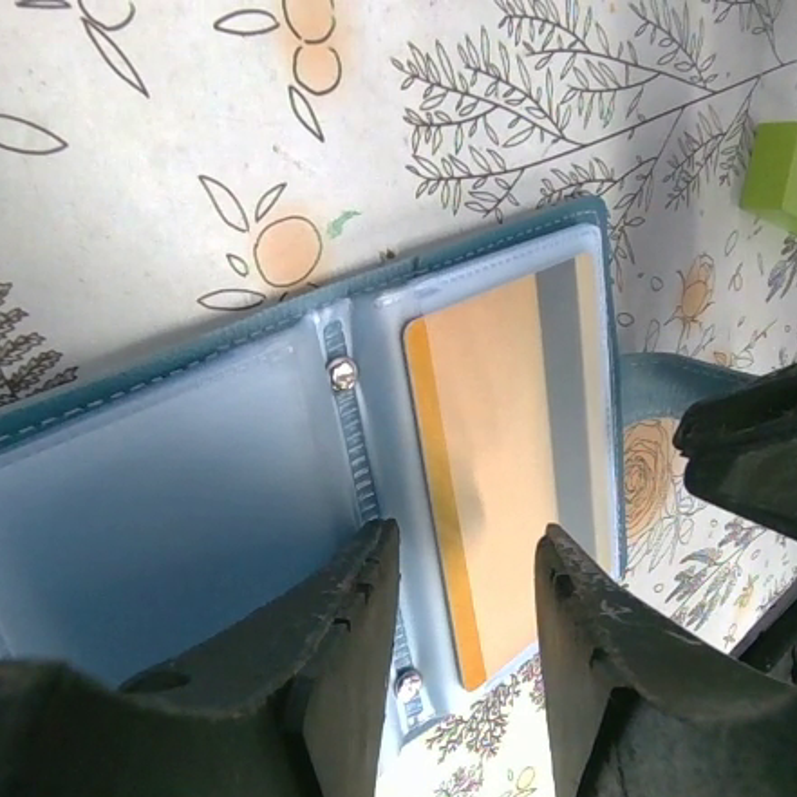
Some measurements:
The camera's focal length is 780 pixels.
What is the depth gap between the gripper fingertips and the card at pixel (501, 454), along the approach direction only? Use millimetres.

20 millimetres.

